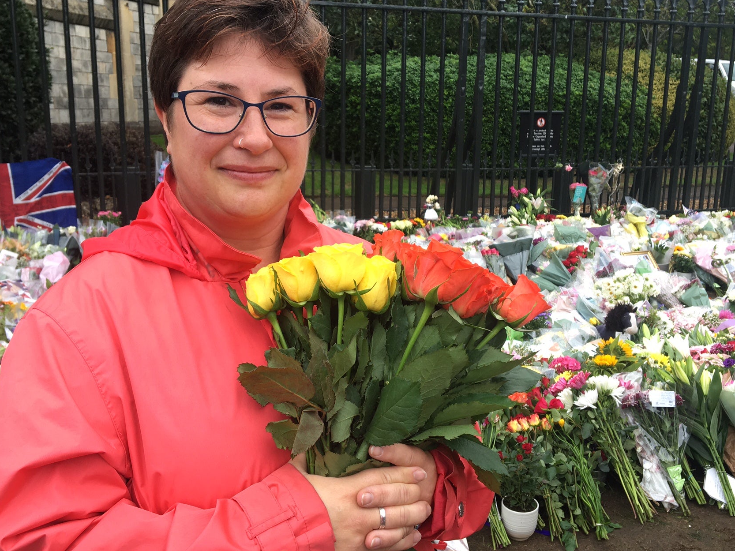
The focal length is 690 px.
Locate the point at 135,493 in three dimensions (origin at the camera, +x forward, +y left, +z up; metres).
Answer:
(1.10, 0.37, -0.35)

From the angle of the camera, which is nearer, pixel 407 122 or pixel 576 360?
pixel 576 360

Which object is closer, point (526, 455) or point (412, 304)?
point (412, 304)

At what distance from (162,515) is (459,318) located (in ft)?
1.82

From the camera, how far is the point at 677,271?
5128 mm

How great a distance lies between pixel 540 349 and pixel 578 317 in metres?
0.73

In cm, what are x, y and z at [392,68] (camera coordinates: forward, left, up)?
(1440, -51, 427)

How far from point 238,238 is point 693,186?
8868mm

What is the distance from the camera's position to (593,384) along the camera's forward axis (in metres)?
3.10

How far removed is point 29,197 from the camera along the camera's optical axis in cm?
606

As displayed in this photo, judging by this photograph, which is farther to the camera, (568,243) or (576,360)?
(568,243)

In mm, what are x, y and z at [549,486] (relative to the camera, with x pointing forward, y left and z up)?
(2881, -758, -882)

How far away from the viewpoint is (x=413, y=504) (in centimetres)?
117

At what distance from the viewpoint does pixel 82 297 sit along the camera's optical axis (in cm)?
115

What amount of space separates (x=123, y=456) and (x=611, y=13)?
20.9 m

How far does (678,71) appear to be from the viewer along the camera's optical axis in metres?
15.6

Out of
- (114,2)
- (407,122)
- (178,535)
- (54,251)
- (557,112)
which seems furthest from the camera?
(407,122)

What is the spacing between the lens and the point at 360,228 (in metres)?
5.89

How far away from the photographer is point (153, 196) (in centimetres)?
138

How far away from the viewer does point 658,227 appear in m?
6.08

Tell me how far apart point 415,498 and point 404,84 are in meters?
5.74

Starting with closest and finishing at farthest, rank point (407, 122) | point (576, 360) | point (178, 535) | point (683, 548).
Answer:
point (178, 535) < point (683, 548) < point (576, 360) < point (407, 122)

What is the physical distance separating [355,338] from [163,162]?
4452mm
